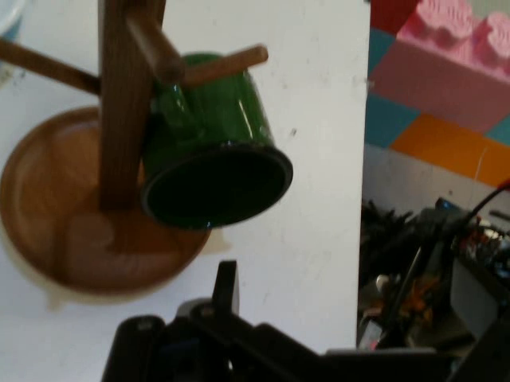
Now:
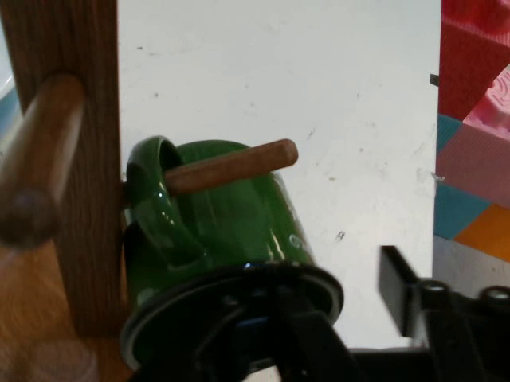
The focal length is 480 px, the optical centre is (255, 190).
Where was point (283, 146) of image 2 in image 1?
[258, 47]
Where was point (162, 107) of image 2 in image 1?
hidden
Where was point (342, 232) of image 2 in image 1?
[294, 130]
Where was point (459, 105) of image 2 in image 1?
[393, 20]
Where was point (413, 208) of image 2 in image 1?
[350, 108]
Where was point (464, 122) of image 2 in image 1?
[398, 36]
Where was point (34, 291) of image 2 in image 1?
[59, 180]
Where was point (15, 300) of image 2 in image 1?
[45, 187]
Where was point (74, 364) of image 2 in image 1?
[100, 230]
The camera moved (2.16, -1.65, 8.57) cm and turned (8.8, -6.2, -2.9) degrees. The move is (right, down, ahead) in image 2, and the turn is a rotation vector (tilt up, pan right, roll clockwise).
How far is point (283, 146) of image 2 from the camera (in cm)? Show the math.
Match in image 1: (258, 47)
Lens distortion: small
Corrected for the turn = (258, 47) rotated by (-8.8, 6.2, 2.9) degrees = (315, 125)
Shift in x = 315 - 283 = 32 px
Pixels from centre = 315 - 255 = 60 px
Depth = (focal length · move right - pixels from centre · move ahead) / shift = (480 · 2.16 - 60 · 8.57) / 32 = (1036.8 - 514.2) / 32 = 522.6 / 32 = 16.3 cm
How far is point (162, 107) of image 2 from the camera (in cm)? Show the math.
Match in image 1: hidden, so can't triangulate
Depth ≈ 38.6 cm
